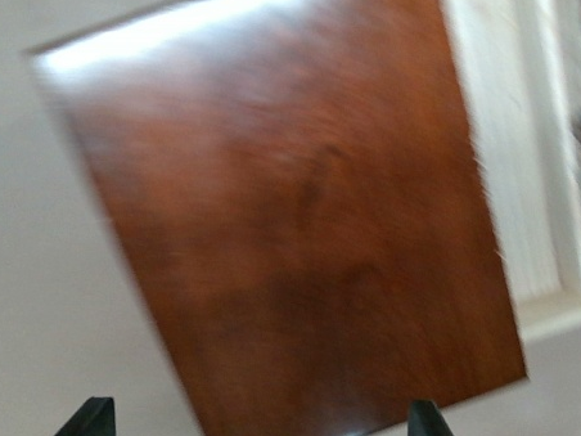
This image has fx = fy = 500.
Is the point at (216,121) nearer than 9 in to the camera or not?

No.

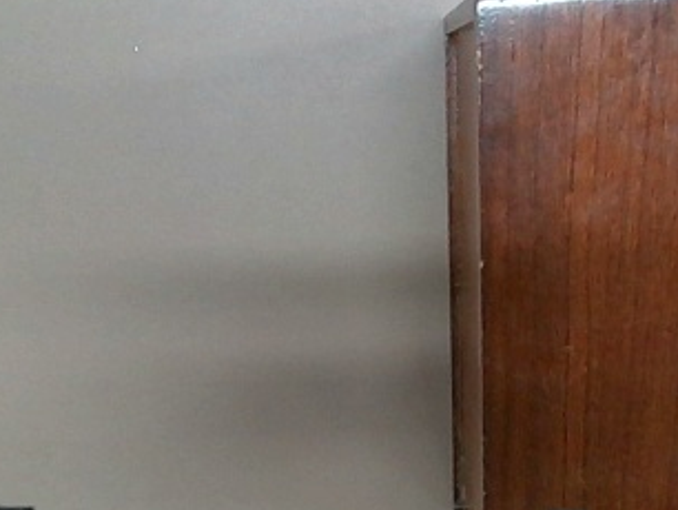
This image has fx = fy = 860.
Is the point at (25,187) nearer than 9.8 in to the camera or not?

No.

